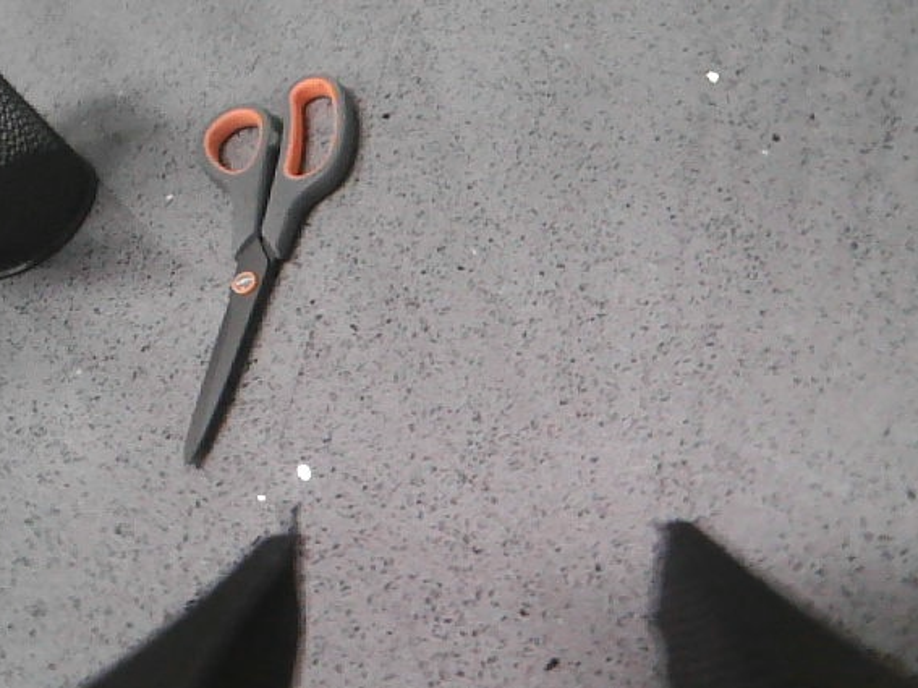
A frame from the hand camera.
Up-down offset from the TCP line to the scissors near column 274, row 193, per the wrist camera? up 2.1 centimetres
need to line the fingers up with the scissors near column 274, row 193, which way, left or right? left
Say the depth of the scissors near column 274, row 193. 35.4 centimetres
